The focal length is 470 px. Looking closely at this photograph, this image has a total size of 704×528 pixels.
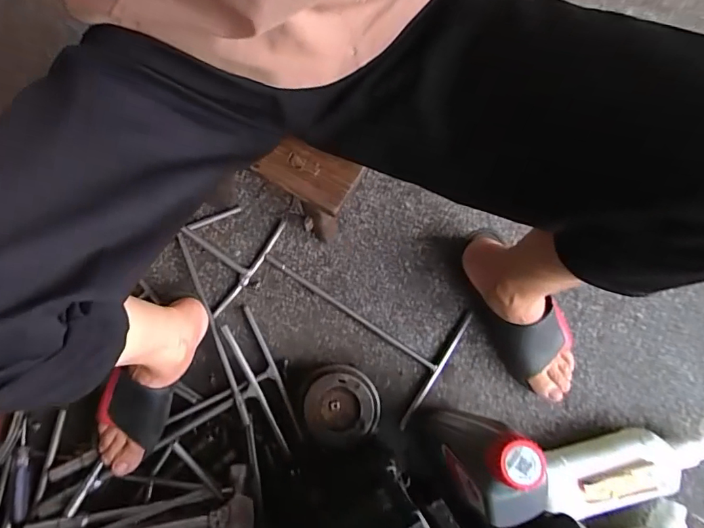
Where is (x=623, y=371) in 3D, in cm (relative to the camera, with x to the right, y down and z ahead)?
(36.5, 14.8, 68.6)

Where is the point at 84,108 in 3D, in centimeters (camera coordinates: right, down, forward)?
(-18.5, -10.7, 30.0)

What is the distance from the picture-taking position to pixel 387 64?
394 mm

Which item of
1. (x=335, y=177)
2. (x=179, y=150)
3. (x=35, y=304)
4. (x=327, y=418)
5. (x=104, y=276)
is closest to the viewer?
(x=35, y=304)

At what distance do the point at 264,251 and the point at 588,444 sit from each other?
51.4 cm

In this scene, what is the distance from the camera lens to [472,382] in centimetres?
67.0

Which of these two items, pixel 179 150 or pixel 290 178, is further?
pixel 290 178

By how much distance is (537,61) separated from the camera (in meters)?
0.353

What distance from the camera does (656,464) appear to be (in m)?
0.609

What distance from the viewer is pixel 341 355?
66.1 cm

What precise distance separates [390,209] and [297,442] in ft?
1.172

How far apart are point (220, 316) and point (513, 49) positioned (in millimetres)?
492

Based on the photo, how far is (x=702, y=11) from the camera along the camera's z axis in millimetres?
814

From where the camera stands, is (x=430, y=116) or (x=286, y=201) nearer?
(x=430, y=116)

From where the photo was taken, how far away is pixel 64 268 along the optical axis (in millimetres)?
271

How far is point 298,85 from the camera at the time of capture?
36.4 cm

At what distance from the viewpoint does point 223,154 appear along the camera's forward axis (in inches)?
16.02

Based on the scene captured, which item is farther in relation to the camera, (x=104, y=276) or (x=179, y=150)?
(x=179, y=150)

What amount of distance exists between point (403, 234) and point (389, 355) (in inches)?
7.02

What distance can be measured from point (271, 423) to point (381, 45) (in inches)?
18.98

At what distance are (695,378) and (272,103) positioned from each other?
688 millimetres

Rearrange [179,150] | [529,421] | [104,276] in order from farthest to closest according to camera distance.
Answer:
1. [529,421]
2. [179,150]
3. [104,276]

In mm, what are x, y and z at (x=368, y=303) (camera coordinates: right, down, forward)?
(19, 58, 679)
